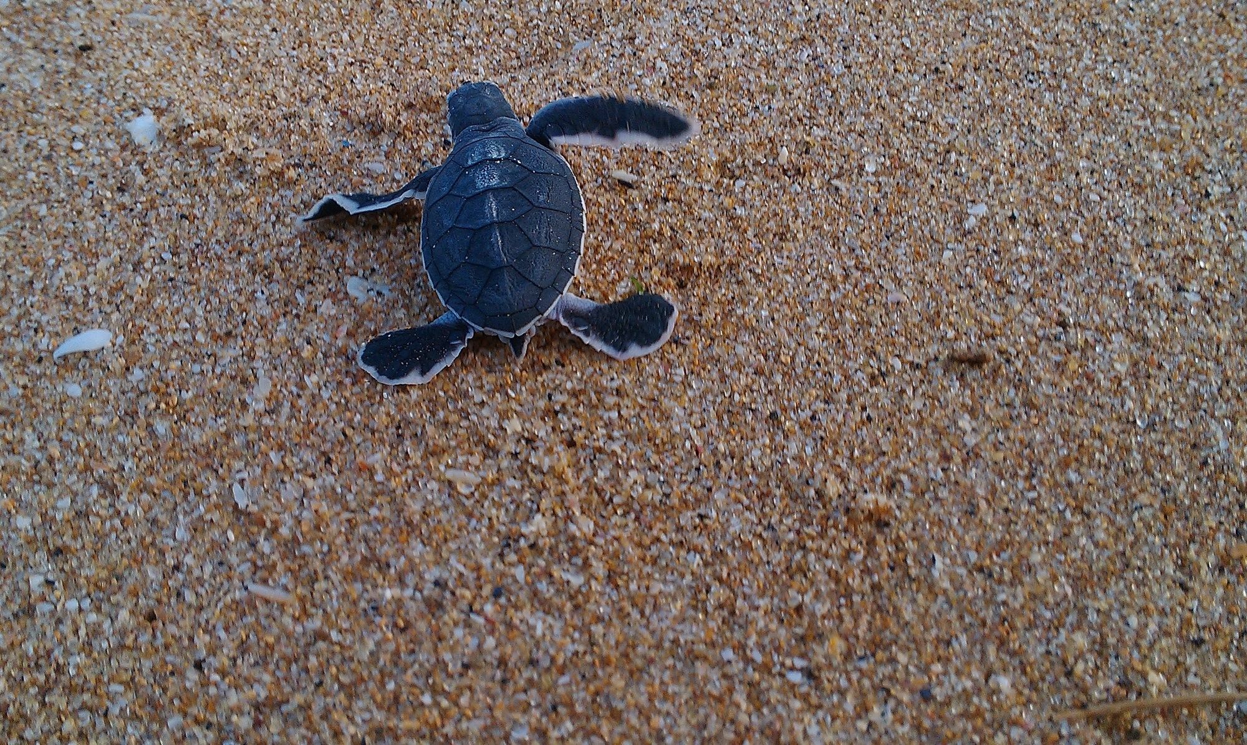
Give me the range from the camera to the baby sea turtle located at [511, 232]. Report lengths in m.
0.196
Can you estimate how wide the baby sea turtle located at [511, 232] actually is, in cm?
7.9
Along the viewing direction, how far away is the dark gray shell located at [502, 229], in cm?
19.5
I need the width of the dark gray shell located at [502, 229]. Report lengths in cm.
3.6
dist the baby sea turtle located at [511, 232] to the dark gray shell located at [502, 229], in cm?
0.2
